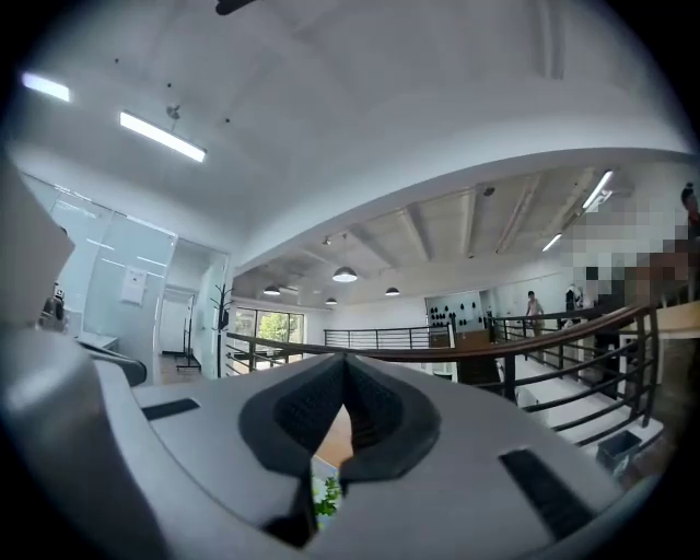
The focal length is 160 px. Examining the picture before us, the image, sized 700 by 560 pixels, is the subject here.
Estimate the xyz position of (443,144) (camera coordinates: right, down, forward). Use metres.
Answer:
(0.811, -1.130, 1.095)

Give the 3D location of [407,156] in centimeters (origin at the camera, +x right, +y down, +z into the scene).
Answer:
(52.7, -108.1, 127.4)

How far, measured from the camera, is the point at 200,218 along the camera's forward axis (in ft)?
7.442

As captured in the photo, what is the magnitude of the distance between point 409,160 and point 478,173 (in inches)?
23.33

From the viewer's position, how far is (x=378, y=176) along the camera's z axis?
139.9 centimetres

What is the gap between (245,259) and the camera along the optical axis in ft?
8.668

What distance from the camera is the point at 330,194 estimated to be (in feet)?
5.648

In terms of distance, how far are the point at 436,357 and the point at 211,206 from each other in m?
3.912

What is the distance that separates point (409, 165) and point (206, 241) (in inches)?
126.91

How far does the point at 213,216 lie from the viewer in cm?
248.3

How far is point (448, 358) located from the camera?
2.736 ft

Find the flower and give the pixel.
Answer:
(325, 496)

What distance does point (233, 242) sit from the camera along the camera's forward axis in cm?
276.2

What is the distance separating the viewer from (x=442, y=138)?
1.112 meters

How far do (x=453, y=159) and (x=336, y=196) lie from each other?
45.46 inches
